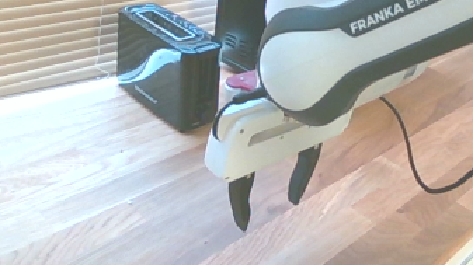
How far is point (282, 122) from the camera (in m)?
0.613
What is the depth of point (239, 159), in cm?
58.1
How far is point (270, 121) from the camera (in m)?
0.590
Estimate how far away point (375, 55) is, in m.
0.406
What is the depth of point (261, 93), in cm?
58.4
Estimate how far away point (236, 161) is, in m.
0.579
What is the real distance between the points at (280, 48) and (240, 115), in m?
0.147
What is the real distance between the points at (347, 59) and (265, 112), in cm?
18.9
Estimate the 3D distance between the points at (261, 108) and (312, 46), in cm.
17.6
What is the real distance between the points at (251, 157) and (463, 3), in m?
0.314
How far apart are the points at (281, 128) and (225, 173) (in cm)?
8.0
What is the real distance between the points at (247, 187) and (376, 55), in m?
0.289
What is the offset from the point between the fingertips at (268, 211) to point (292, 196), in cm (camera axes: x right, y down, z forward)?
2.9, -1.1, 2.6
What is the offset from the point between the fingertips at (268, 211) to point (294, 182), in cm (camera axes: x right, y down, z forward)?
3.1, -3.1, 1.9
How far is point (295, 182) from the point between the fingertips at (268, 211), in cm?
4.8
